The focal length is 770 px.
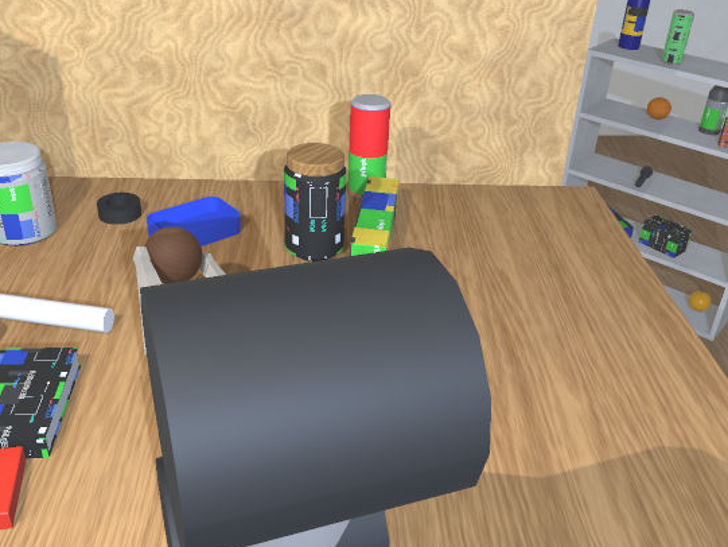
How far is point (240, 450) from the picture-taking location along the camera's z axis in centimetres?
23.7

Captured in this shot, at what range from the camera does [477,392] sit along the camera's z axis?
0.864 ft

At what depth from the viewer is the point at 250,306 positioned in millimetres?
258

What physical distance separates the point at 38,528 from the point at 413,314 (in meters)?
0.440

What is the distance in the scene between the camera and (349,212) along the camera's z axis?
1.028m

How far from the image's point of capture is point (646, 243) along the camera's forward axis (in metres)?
2.320

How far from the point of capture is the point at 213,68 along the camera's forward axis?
1.184 metres

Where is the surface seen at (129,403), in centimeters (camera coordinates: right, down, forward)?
(-21.1, 11.7, 69.4)

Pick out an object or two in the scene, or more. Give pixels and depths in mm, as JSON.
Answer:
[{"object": "jar", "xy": [15, 193], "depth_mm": 876}]

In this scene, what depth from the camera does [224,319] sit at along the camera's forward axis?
250 millimetres

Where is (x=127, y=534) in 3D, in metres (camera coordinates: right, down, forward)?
(-0.176, 0.194, 0.574)

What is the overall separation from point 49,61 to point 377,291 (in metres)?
1.071

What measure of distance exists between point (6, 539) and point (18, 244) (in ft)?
1.442

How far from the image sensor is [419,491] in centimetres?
27.4
